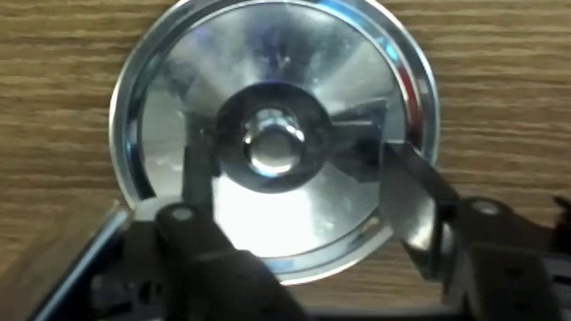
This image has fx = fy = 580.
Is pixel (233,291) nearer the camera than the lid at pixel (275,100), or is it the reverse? Pixel (233,291) is nearer the lens.
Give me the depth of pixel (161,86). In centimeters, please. Somewhere near 17.0 centimeters.
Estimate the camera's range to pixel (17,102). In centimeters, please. 18.0 centimeters.
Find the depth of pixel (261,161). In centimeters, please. Close to 17.4 centimeters.
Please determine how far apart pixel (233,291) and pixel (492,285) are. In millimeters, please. Roughly 42 millimeters in a straight line.
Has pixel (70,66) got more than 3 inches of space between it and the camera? Yep
